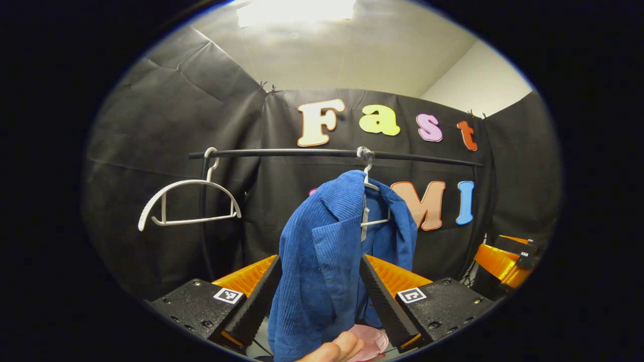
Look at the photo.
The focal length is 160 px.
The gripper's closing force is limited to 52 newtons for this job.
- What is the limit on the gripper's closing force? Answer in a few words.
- 52 newtons
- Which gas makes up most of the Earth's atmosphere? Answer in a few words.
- Nitrogen
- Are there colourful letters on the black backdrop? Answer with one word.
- Yes
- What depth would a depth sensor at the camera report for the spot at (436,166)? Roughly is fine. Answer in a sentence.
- Looking through the camera, the spot at (436,166) is about 70 cm away.
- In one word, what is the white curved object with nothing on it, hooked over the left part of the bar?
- Hanger
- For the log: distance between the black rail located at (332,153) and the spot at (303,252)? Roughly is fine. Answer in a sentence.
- As the crow flies, the black rail located at (332,153) to the spot at (303,252) is 23 cm.
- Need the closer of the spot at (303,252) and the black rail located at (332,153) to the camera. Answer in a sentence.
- The spot at (303,252) and the black rail located at (332,153) differ in depth, and the closer of them is the spot at (303,252).
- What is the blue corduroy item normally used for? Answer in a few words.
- Wearing on the upper body
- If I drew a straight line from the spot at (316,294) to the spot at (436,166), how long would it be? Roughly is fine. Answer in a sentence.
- Taking depth into account, the spot at (316,294) and the spot at (436,166) are 86 cm apart.
